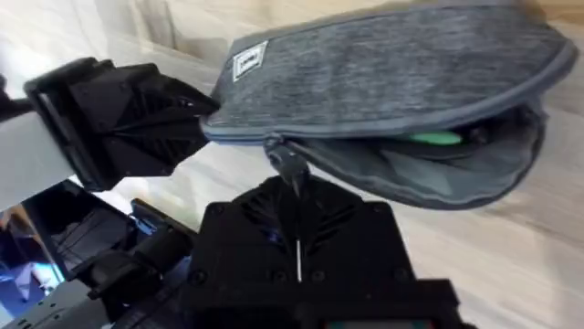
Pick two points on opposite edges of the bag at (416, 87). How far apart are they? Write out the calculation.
Real size ≈ 19.5 cm
Endpoints: (254, 34), (544, 130)
Size in pixels = √((544 - 254)² + (130 - 34)²) = 305 px
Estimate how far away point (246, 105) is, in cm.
21.4
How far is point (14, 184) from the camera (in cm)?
24.4
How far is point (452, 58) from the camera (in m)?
0.155
